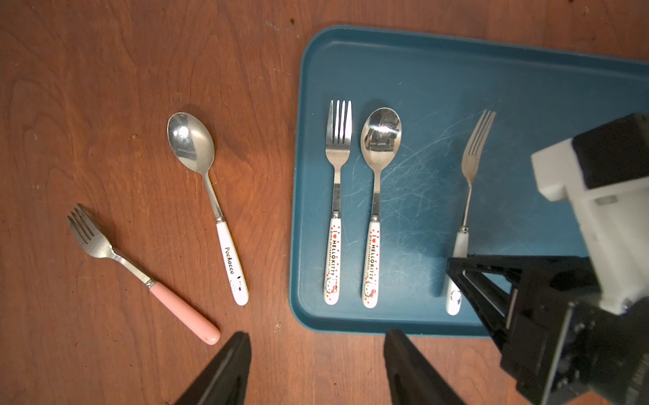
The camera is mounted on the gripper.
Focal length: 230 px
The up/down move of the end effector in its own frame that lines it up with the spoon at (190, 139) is 4.7 cm up.
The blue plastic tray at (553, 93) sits 30.1 cm from the gripper's fingertips.
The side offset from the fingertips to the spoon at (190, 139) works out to 11.1 cm to the left.
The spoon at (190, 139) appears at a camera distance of 19.2 cm.
